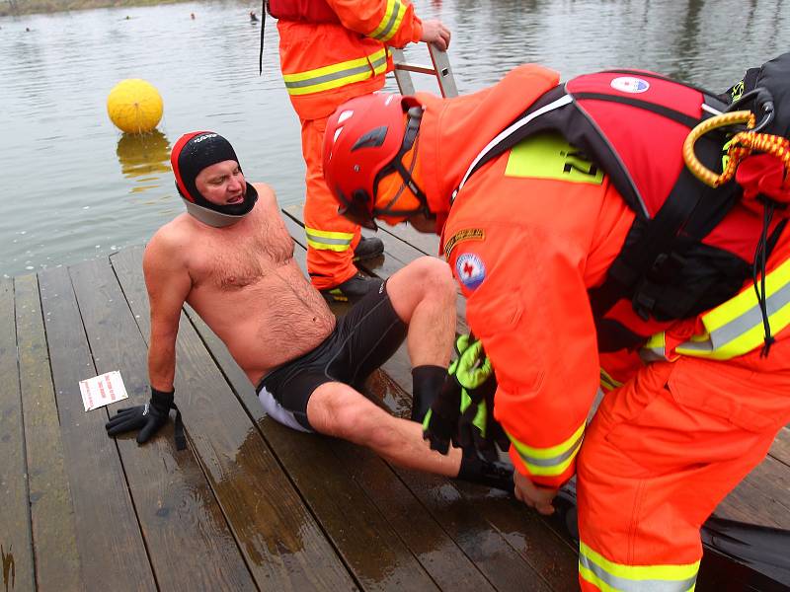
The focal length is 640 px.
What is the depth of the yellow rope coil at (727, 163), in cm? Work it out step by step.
Opposite edges: (740, 110), (714, 188)
Physical size ≈ 15.7 cm
Size in the image = sqrt((740 - 714)^2 + (188 - 110)^2) = 82 px
Distance from the camera = focal length * physical size / size in the image = 640 * 15.7 / 82 = 122.5 cm
